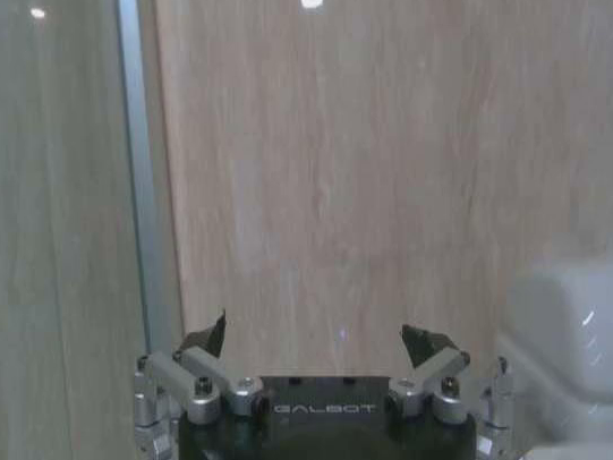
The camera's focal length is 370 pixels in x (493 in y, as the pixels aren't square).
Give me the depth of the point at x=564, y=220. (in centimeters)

about 42 centimeters

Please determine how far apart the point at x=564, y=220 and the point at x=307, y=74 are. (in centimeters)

about 32 centimeters

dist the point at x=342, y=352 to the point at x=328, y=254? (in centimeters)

about 8 centimeters

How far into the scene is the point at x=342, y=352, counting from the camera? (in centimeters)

about 41 centimeters

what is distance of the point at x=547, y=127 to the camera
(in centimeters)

about 42 centimeters

